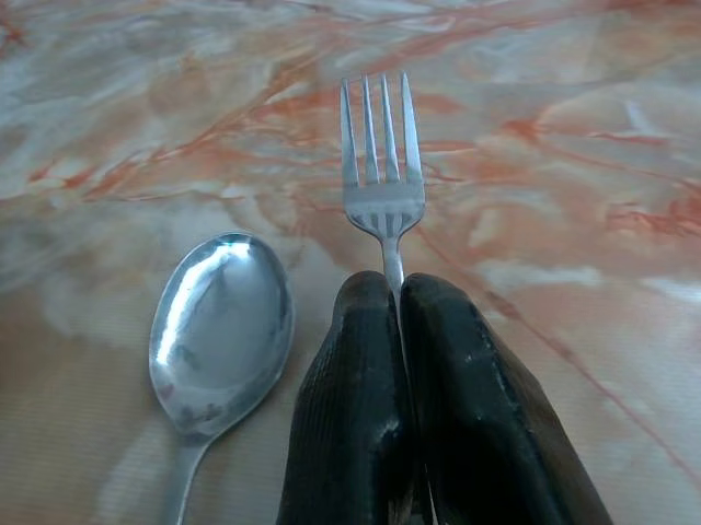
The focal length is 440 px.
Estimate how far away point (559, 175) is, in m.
0.174
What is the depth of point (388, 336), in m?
0.072
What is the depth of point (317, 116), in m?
0.228
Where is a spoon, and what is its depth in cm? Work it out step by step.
Location: (222, 326)
Edge pixels: (169, 490), (253, 238)
Apparent span = √((253 − 169)² + (490 − 238)²) = 266 px
True span ≈ 7.8 cm
Distance = focal length × true span ÷ apparent span = 440 × 7.8 ÷ 266 = 12.9 cm
